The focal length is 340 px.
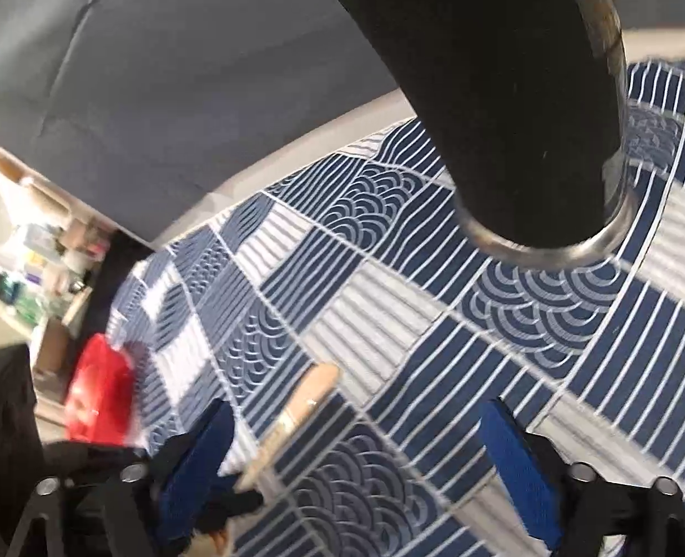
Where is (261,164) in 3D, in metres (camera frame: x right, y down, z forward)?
(-0.106, -0.150, 0.423)

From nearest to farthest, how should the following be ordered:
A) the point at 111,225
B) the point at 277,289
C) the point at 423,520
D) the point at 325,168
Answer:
the point at 423,520 → the point at 277,289 → the point at 325,168 → the point at 111,225

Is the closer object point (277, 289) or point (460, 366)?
point (460, 366)

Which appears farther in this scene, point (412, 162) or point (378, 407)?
point (412, 162)

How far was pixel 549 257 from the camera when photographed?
0.154 meters

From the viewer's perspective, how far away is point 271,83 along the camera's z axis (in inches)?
12.46

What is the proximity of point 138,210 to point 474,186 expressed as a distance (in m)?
0.567

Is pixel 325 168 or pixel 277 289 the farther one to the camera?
pixel 325 168

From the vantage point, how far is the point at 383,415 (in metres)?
0.173

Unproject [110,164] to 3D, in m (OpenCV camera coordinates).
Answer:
(-0.356, -0.184, 0.416)

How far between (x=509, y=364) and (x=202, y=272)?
1.107ft

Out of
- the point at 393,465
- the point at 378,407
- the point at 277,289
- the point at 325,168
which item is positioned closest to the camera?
the point at 393,465

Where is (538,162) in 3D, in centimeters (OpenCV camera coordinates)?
(7.4, -4.6, 11.1)

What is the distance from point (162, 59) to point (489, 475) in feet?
1.473

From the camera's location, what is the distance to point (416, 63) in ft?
0.324

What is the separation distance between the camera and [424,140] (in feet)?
0.857

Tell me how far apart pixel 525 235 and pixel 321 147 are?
0.871ft

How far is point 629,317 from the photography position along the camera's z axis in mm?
120

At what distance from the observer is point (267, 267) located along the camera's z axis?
0.296 meters

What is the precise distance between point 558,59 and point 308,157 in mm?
316

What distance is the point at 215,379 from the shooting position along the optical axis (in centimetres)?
27.0

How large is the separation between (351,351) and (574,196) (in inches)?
5.94

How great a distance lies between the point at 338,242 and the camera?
0.260 m
